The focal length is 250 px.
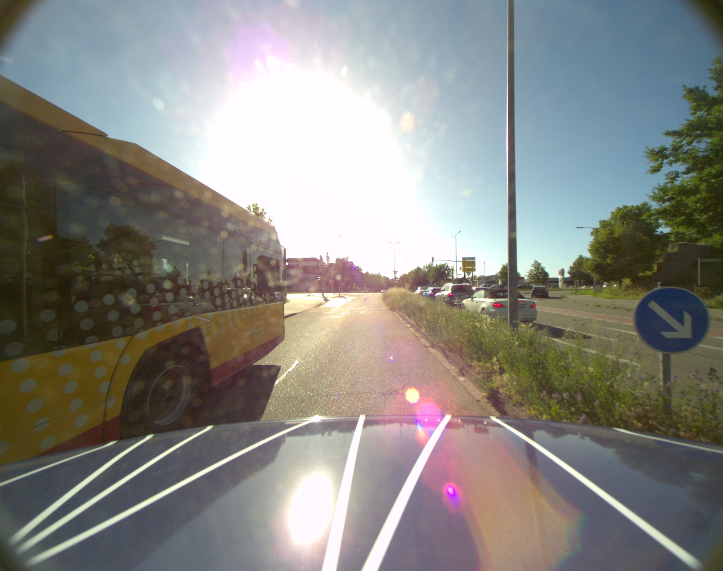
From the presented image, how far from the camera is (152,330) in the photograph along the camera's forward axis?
264 cm

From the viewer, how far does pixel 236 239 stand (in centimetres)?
414

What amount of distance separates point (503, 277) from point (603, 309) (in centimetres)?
6204

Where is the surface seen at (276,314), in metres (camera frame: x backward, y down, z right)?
(-5.52, 0.57, -1.87)

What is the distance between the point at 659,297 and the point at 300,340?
98.2 feet

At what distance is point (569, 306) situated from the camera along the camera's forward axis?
1944cm

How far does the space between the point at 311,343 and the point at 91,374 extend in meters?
6.04

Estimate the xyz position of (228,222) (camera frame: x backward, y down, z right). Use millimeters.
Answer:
(-4000, -1035, -2112)

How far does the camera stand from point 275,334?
17.9 ft

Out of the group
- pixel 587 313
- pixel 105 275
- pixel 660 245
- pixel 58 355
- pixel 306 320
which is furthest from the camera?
pixel 660 245

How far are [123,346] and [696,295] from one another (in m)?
26.1

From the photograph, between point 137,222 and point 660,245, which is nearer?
point 137,222

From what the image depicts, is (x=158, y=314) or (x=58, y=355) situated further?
(x=158, y=314)

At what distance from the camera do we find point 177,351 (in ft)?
9.16

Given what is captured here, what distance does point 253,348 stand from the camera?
4481 mm

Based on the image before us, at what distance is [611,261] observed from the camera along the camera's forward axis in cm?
2511

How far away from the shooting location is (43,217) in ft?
10.0

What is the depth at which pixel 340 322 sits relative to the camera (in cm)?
1197

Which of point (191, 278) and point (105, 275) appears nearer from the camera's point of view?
point (191, 278)

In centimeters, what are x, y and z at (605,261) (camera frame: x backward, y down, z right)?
(-2819, -297, 2691)

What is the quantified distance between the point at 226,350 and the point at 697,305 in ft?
78.3

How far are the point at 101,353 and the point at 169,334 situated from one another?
646 mm

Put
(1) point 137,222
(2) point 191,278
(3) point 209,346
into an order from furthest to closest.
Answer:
(2) point 191,278 → (3) point 209,346 → (1) point 137,222
